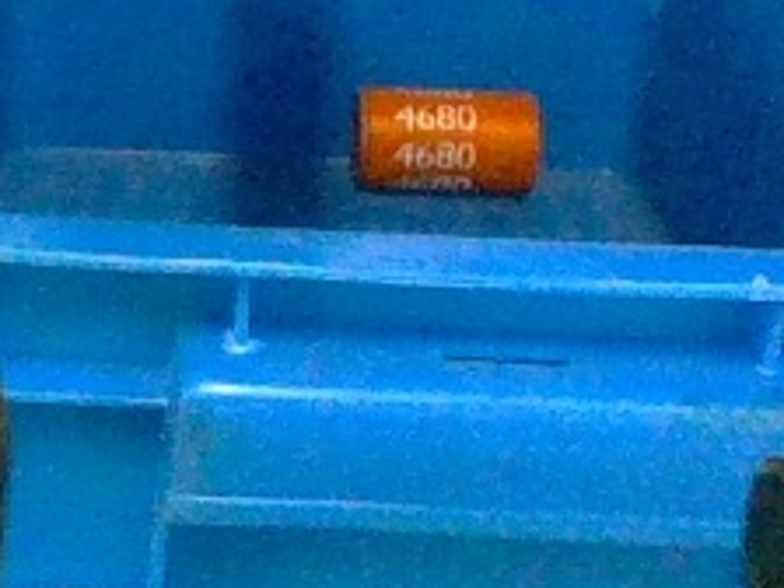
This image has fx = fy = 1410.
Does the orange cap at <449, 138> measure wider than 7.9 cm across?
No
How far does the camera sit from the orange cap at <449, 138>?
Approximately 59 cm
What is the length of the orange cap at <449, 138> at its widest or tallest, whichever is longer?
Approximately 8 cm
